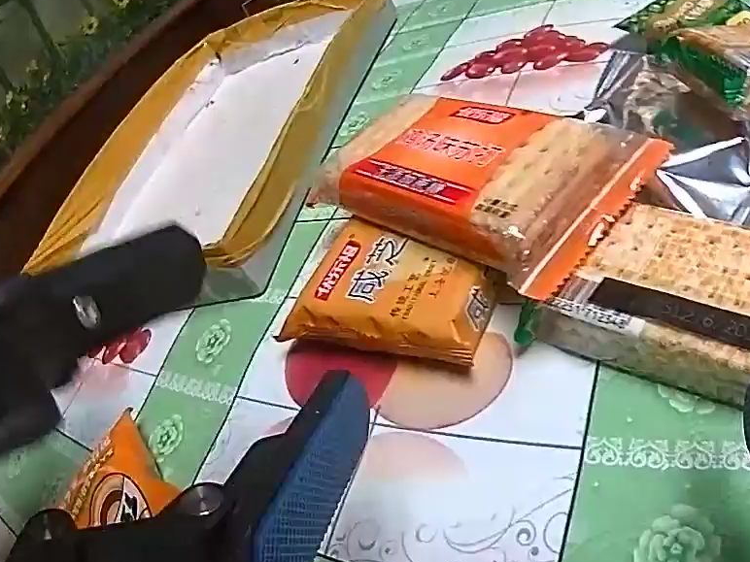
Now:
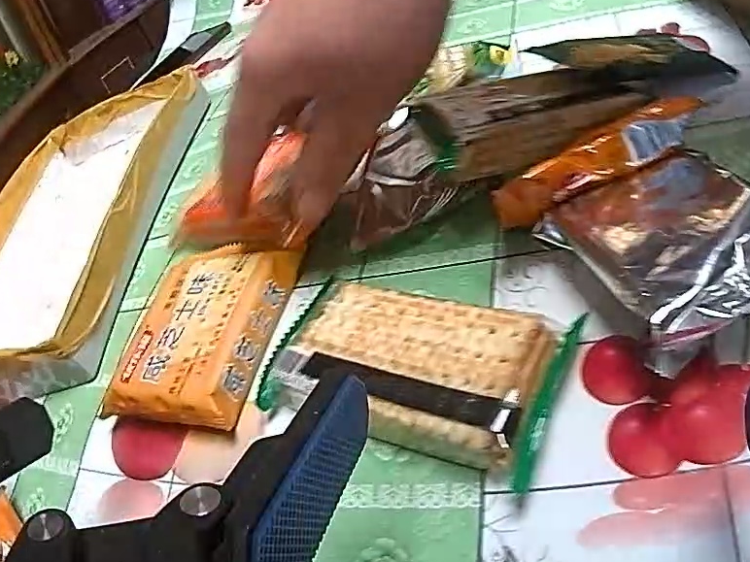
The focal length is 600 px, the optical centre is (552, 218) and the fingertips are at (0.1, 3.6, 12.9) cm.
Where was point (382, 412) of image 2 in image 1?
[709, 351]
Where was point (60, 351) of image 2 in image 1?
[227, 257]
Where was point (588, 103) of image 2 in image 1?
out of view
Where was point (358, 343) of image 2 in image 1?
[664, 271]
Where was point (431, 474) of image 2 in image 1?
[743, 429]
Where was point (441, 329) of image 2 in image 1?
out of view
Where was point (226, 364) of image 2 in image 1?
[472, 286]
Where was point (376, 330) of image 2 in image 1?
[684, 258]
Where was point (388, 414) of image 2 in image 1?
[716, 355]
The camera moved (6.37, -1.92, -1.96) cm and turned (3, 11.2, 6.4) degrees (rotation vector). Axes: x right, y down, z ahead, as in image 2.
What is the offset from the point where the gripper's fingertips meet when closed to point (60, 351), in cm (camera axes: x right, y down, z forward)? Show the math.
In image 1: (227, 257)
Lens distortion: too large to triangulate
Depth ≈ 20.8 cm
Right of the camera ≈ -23.4 cm
Down from the camera ≈ 6.3 cm
Offset = (right, down, depth) − fingertips = (-23.4, 6.3, 20.8) − (0.1, 3.6, 12.9) = (-23.5, 2.7, 7.9) cm
Between the fingers? no
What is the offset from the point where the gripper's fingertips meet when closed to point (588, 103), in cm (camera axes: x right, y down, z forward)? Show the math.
In image 1: out of view, so can't triangulate
Depth ≈ 23.7 cm
Right of the camera = (x − centre x) × depth / focal length = (588 − 552) × 23.7 / 600 = 1.4 cm
Down from the camera = (y − centre y) × depth / focal length = (103 − 218) × 23.7 / 600 = -4.5 cm
Offset = (right, down, depth) − fingertips = (1.4, -4.5, 23.7) − (0.1, 3.6, 12.9) = (1.3, -8.1, 10.8) cm
Between the fingers? no
